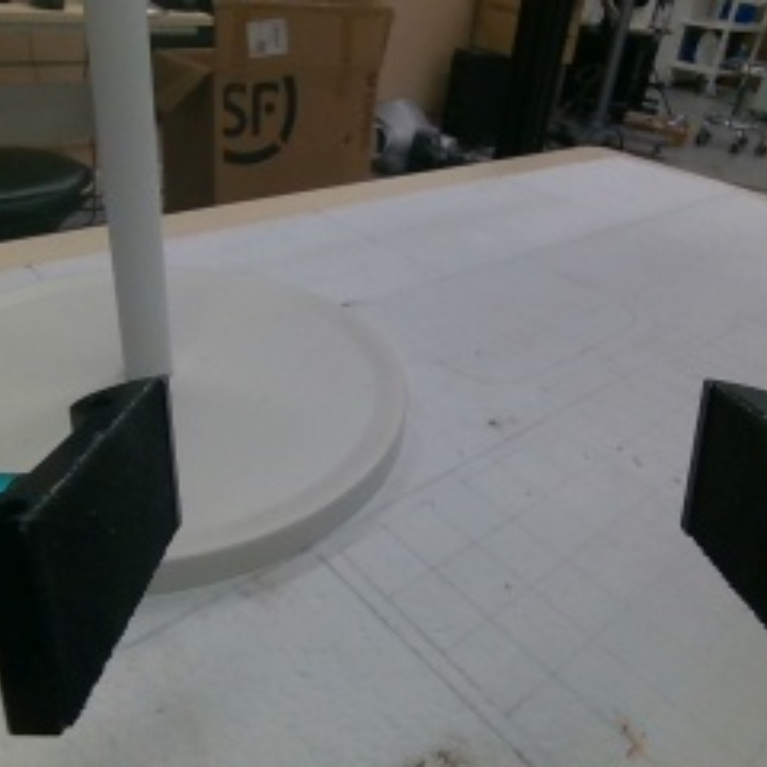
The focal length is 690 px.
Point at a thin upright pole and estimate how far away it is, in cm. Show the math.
Position in the image: (129, 193)
Endpoints: (101, 191), (162, 186)
Apparent span = sqrt((162 - 101)^2 + (191 - 186)^2) = 61 px
True span: about 2.0 cm
Distance = focal length * true span / apparent span = 690 * 2.0 / 61 = 22.6 cm
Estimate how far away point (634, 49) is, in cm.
350.7
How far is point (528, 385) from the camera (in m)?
0.338
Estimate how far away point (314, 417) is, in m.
0.272
